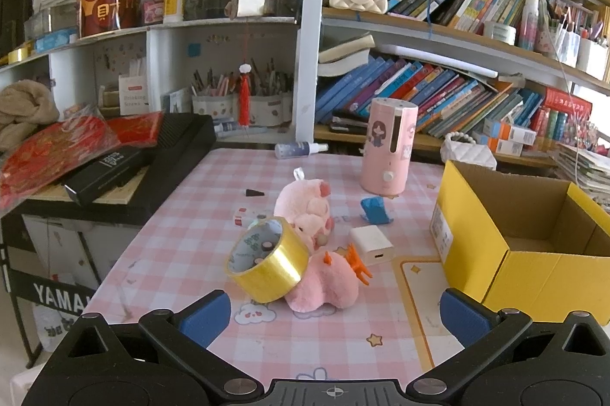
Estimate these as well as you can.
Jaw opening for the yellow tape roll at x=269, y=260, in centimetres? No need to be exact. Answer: 8 centimetres.
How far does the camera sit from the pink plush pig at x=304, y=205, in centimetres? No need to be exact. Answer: 40 centimetres.
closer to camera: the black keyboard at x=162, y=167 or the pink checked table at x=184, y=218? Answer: The pink checked table.
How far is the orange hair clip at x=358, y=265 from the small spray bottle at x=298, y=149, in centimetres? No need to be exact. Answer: 40 centimetres.
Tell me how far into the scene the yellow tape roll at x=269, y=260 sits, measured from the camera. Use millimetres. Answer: 293 millimetres.
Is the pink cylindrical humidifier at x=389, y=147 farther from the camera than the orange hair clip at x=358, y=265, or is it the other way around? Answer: The pink cylindrical humidifier.
